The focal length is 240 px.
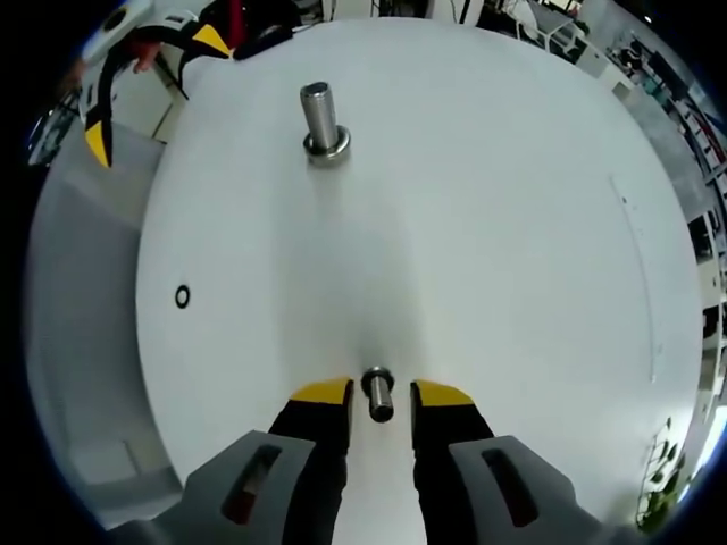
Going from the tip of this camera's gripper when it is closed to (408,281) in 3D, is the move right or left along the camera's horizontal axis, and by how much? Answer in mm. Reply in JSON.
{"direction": "right", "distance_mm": 19}

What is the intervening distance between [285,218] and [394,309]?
0.318 feet

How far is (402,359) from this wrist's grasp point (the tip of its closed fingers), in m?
0.023

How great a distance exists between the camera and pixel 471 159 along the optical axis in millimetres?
171

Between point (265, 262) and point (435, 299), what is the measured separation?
11.4 centimetres

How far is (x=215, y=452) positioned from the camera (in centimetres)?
12.0

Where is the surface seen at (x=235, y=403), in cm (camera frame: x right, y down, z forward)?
(-9.3, 8.7, 13.1)

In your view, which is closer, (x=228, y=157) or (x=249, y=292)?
(x=249, y=292)

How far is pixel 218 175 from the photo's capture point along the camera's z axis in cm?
17.0

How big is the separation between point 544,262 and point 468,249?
0.225ft

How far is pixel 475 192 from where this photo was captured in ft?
0.538

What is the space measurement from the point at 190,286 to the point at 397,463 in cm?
19.6

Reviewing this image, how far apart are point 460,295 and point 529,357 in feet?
0.233

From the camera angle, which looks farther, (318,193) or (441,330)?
(318,193)

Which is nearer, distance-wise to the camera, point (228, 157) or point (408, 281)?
point (408, 281)

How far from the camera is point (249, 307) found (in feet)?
0.477

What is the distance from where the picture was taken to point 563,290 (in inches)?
5.80

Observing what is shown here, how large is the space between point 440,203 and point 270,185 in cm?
12.8

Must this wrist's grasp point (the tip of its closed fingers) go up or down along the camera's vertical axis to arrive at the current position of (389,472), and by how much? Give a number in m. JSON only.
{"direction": "down", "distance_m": 0.067}

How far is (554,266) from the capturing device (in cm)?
15.1

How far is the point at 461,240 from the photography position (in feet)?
0.509

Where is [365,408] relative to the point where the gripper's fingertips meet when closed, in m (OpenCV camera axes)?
(-0.008, 0.018, 0.006)

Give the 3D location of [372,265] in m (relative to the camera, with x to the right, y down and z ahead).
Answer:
(0.000, -0.008, 0.151)

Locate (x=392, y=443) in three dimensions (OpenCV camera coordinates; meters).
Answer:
(0.013, 0.105, 0.126)

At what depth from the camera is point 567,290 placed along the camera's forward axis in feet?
0.483
